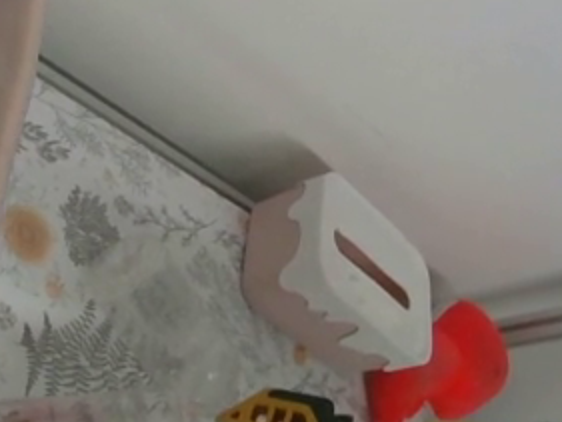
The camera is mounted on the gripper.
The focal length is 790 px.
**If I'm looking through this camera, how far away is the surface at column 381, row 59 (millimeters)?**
about 650 mm

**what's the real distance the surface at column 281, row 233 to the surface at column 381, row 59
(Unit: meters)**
about 0.174 m

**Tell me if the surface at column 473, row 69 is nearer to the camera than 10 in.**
no

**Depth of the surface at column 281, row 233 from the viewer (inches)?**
about 27.9 in

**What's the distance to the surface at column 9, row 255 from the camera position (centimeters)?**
about 50.7 cm

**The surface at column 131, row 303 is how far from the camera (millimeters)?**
about 590 mm

